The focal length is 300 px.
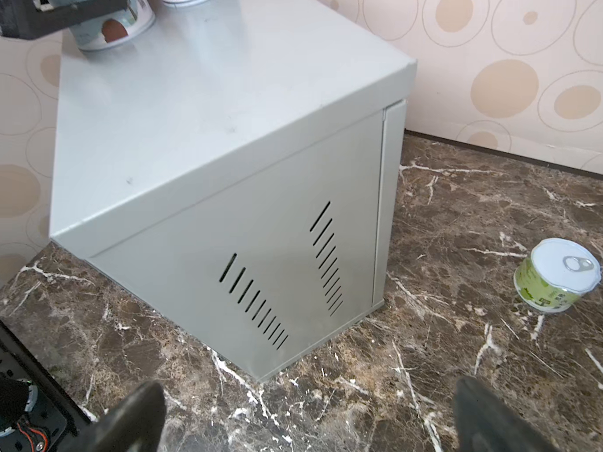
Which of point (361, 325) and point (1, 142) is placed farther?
point (1, 142)

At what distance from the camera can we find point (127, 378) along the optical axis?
1.499ft

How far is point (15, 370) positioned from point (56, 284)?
149 mm

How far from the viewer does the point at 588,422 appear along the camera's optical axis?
1.096 ft

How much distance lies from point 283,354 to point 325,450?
117mm

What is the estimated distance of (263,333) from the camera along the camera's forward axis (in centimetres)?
31.7

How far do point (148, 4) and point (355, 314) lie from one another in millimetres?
402

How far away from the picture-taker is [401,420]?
367mm

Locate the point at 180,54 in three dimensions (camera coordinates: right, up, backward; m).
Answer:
(-0.091, 0.121, -0.224)

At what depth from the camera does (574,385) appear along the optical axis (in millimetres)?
355

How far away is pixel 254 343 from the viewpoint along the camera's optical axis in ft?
1.06

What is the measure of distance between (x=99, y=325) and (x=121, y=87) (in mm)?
452

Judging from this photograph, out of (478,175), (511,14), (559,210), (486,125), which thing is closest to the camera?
(511,14)

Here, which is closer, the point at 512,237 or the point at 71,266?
the point at 512,237

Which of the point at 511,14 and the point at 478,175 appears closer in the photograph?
the point at 511,14

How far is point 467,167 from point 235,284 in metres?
0.53

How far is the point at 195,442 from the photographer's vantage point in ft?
1.29

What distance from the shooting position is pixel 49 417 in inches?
17.18

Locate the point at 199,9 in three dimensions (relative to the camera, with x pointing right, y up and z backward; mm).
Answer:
(-93, 187, -273)

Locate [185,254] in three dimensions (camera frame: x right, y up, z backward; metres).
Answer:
(-0.072, -0.017, -0.187)

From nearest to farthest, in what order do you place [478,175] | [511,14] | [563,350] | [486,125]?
[563,350], [511,14], [478,175], [486,125]

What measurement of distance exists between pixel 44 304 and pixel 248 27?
0.61 metres

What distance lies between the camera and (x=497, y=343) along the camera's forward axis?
0.40m
